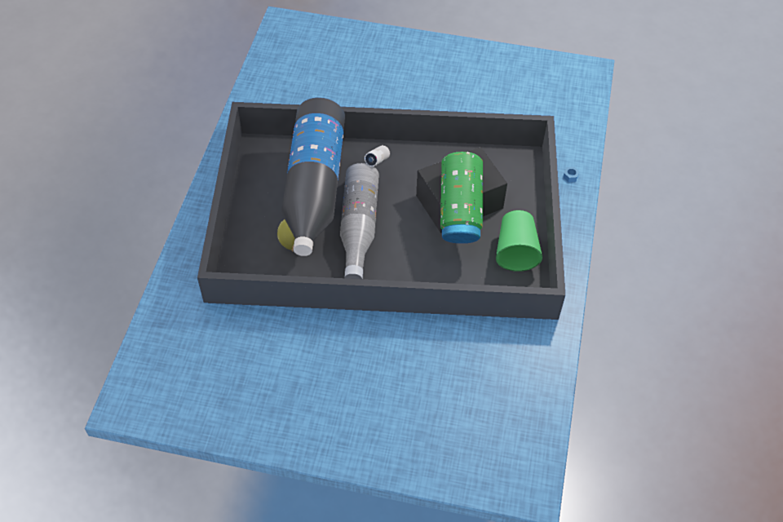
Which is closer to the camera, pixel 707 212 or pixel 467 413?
pixel 467 413

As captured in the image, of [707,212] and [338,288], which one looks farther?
[707,212]

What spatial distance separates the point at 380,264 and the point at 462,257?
145mm

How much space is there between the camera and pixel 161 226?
100.88 inches

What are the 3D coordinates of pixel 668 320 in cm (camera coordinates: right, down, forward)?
(67.6, 14.4, 241.4)

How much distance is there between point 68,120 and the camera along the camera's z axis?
9.108 feet

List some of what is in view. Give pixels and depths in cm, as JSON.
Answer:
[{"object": "cup", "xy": [518, 242], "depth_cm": 165.5}, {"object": "jar", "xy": [462, 197], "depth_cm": 165.2}]

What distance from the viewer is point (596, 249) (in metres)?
2.537

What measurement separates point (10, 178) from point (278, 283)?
135.8 cm

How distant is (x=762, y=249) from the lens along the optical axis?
2.544m

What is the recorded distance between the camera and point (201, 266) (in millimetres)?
1625

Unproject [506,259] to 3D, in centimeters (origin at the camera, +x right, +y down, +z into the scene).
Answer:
(20.0, -0.2, 171.6)

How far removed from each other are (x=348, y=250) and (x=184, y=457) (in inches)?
30.66

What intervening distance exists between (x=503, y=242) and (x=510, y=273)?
6.8 cm

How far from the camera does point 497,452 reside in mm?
1520

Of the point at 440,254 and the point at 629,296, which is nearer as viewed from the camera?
the point at 440,254

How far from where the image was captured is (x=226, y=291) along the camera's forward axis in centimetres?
164.0

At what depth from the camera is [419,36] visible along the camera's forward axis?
206.5 cm
